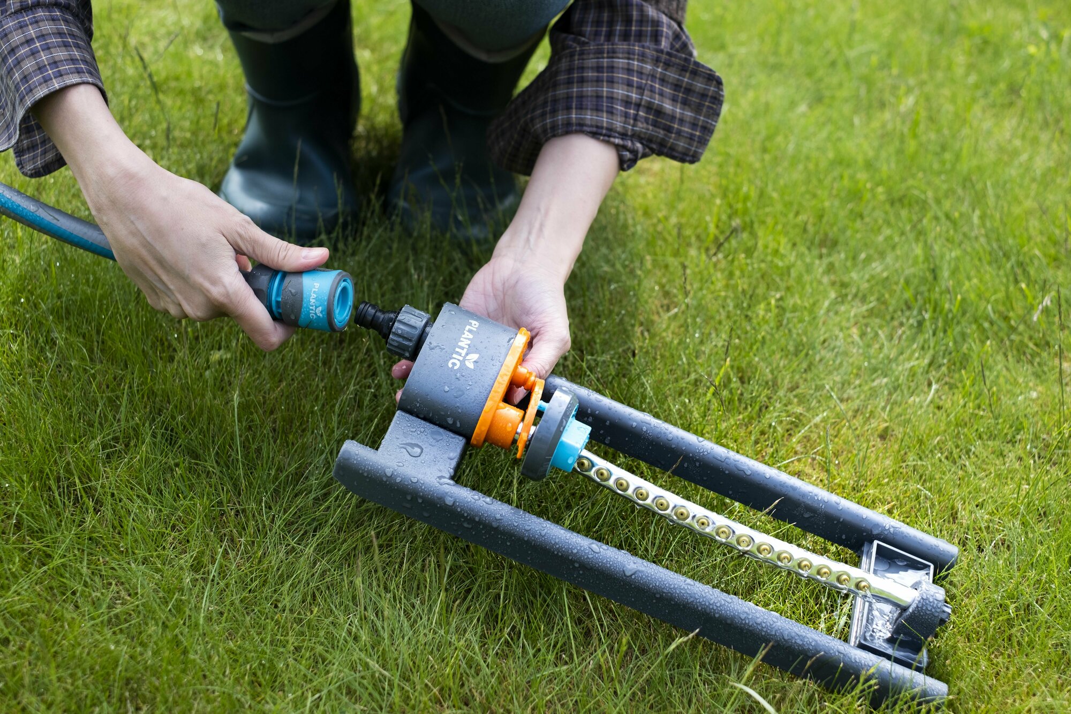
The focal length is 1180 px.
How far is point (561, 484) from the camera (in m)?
0.78
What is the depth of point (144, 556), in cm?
70.6
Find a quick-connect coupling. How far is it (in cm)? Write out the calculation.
Position in the image: (304, 297)
Edge pixels: (245, 281), (352, 308)
Size in pixels = √((352 − 245)² + (308 − 281)²) = 110 px
Real size ≈ 6.7 cm
Depth = focal length × real size / size in pixels = 1180 × 6.7 / 110 = 71.9 cm
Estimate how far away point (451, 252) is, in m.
0.95
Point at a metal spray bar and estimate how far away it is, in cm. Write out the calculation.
Position in the image: (741, 534)
Edge pixels: (577, 466), (908, 604)
Size in pixels = √((908 − 577)² + (604 − 466)²) = 359 px
Real size ≈ 21.4 cm
Depth = focal length × real size / size in pixels = 1180 × 21.4 / 359 = 70.3 cm
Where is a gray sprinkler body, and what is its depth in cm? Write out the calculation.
Position in the image: (625, 573)
Edge pixels: (394, 415), (929, 633)
Size in pixels = √((929 − 394)² + (633 − 415)²) = 578 px
Real size ≈ 33.4 cm
Depth = focal length × real size / size in pixels = 1180 × 33.4 / 578 = 68.2 cm
